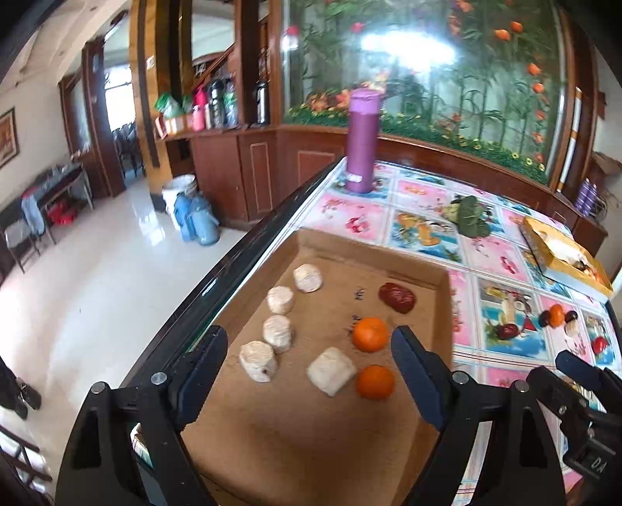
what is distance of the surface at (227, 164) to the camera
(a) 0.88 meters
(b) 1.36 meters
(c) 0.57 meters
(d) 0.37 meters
b
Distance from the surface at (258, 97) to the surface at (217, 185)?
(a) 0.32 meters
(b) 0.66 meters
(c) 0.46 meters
b
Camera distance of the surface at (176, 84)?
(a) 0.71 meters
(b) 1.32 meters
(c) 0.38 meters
b
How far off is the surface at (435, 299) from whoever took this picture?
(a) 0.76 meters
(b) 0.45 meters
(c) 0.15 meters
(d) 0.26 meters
d
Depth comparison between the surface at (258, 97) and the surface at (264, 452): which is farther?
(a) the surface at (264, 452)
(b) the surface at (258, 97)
b
